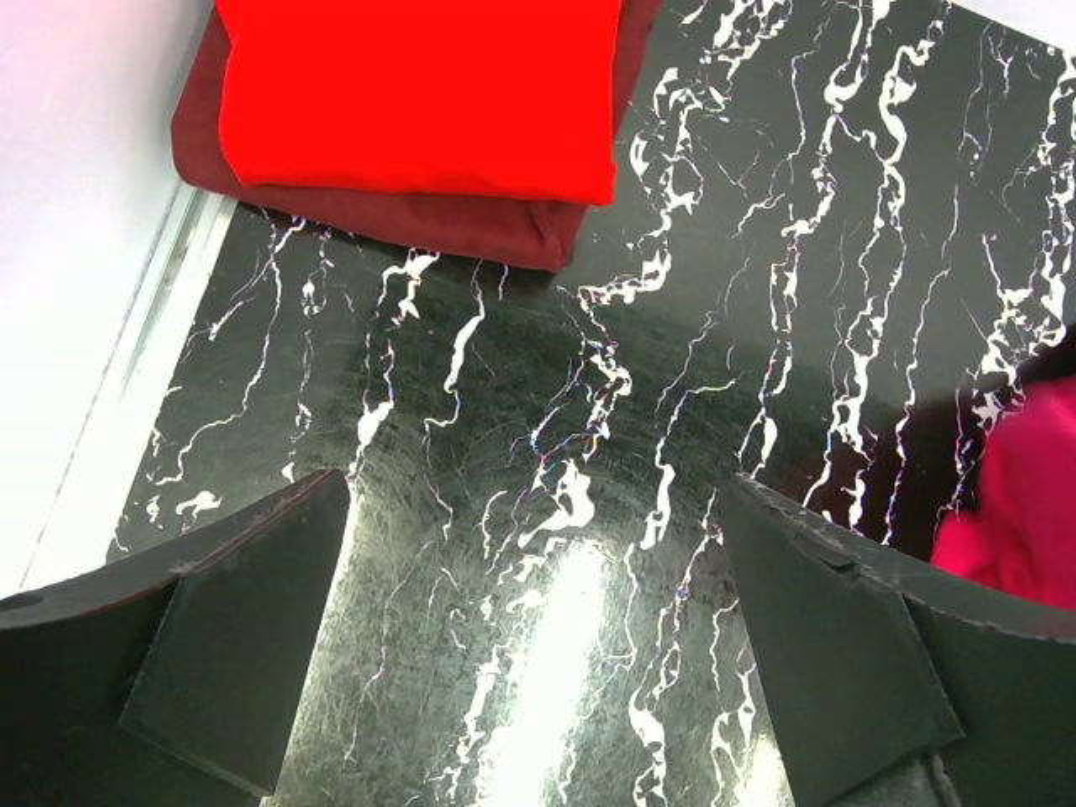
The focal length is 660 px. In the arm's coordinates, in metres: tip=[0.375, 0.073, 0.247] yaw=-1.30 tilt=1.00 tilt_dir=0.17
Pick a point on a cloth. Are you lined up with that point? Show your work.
Cloth: pixel (506, 231)
Where the gripper would land if lowered straight down: (470, 491)
Gap right in the picture ≈ 0.014 m
Gap up in the picture ≈ 0.140 m
Picture right, in the arm's axes = (cos(yaw), sin(yaw)) = (cos(-1.30), sin(-1.30)) = (0.267, -0.964)
Picture up, in the arm's axes = (-sin(yaw), cos(yaw)) = (0.964, 0.267)
Move = gap right × picture right + gap up × picture up = 0.014 × (0.267, -0.964) + 0.140 × (0.964, 0.267) = (0.139, 0.024) m
New position = tip + move = (0.375, 0.073) + (0.139, 0.024) = (0.514, 0.097) m
Distance to move = √(0.139² + 0.024²) = 0.141 m
Lined up (within 0.02 m)? 0.141 ≥ 0.02, so no
